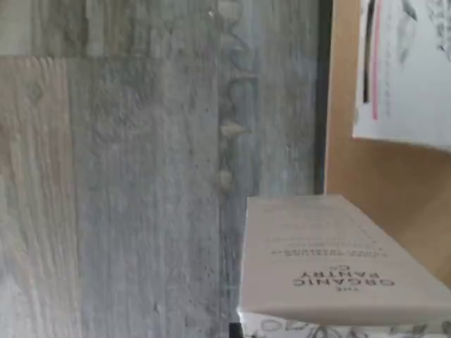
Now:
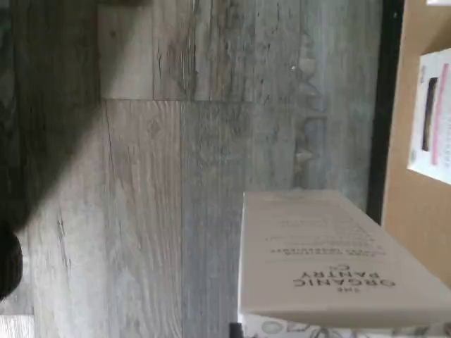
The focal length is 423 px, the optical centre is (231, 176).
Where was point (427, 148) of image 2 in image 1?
[368, 99]
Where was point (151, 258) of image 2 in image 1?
[39, 263]
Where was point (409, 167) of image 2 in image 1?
[353, 133]
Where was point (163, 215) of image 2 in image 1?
[53, 207]
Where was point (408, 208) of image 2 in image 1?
[356, 190]
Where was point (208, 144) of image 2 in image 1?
[107, 114]
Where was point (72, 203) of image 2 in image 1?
out of view
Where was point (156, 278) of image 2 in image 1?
[48, 289]
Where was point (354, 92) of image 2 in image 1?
[292, 45]
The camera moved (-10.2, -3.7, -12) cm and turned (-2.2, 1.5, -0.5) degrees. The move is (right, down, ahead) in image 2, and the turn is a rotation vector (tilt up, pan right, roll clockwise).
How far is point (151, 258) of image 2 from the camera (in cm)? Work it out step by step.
Match in image 1: (39, 263)
Lens distortion: small
Without the rotation = (39, 263) rotated by (2.2, -1.5, 0.5) degrees = (26, 245)
Shift in x = 26 - 151 = -125 px
Pixels from centre = 26 - 231 = -205 px
Depth = (focal length × move right - pixels from centre × move ahead) / shift = (423 × (-10.2) - (-205) × (-12)) / (-125) = (-4314.6 - 2460) / (-125) = -6774.6 / (-125) = 54.2 cm
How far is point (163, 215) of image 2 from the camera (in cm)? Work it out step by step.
Match in image 1: (53, 207)
Lens distortion: small
Without the rotation = (53, 207) rotated by (2.2, -1.5, 0.5) degrees = (40, 189)
Shift in x = 40 - 163 = -123 px
Pixels from centre = 40 - 231 = -191 px
Depth = (focal length × move right - pixels from centre × move ahead) / shift = (423 × (-10.2) - (-191) × (-12)) / (-123) = (-4314.6 - 2292) / (-123) = -6606.6 / (-123) = 53.7 cm
